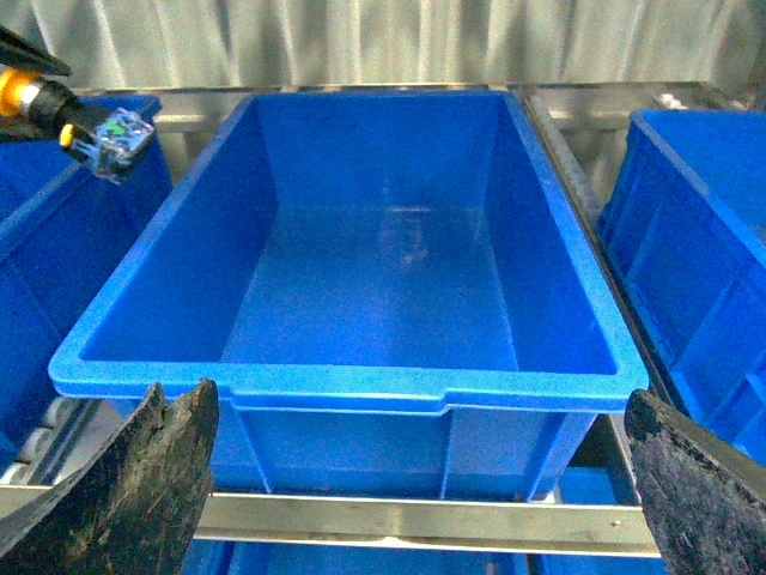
(1) Say whether the box seen at (358, 388) is less than 0.34 m from the pincer tips. Return JSON.
Solution: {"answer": true}
